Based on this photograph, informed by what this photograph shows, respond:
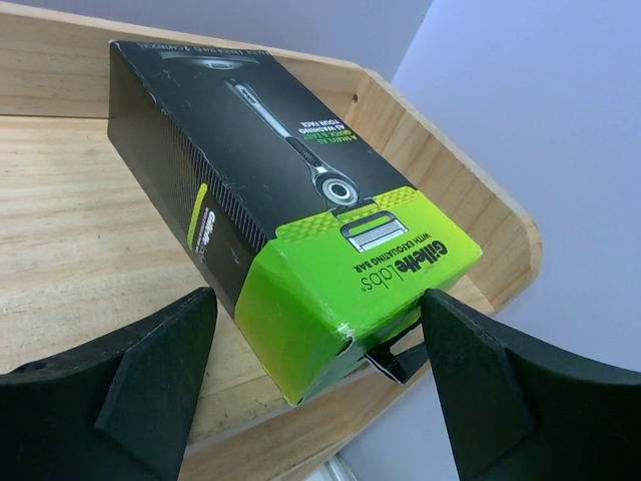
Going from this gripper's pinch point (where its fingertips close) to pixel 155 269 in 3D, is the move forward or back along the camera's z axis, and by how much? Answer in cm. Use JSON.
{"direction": "forward", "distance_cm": 2.5}

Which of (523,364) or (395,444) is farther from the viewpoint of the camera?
(395,444)

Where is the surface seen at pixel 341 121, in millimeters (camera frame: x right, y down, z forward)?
(12, -60, 203)

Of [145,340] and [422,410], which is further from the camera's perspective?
[422,410]

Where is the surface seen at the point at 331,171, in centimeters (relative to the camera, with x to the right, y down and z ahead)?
(0.5, -2.9, 17.0)

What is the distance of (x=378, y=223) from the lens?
15.7 centimetres

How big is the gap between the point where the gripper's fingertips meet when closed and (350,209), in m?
0.035

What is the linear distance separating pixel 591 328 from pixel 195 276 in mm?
318

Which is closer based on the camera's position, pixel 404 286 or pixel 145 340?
pixel 145 340

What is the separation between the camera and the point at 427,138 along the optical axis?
271 mm

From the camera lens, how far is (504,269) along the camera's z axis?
0.238m

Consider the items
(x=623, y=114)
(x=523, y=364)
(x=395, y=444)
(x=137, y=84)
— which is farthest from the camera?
(x=395, y=444)

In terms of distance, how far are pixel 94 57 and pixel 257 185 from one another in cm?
13.2

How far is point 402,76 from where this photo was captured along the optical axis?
1.349ft

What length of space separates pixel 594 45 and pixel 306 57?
8.14 inches

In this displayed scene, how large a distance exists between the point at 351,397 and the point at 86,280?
289 millimetres

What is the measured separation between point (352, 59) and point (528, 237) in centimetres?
24.0

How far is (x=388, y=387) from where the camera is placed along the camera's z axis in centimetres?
33.7

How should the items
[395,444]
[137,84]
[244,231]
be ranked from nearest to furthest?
[244,231] < [137,84] < [395,444]

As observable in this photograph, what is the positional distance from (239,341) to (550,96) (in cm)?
30.4

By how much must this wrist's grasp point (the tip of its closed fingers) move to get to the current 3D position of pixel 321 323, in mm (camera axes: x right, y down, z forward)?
(4, 7, -28)

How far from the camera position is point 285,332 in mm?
138

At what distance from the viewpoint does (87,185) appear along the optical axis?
191 mm

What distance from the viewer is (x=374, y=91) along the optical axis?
30.6cm

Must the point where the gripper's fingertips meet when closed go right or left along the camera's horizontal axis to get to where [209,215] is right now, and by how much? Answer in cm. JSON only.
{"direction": "left", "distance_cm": 4.1}

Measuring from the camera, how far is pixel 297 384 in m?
0.143

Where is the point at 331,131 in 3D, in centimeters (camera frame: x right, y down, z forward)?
(0.6, -5.2, 19.3)
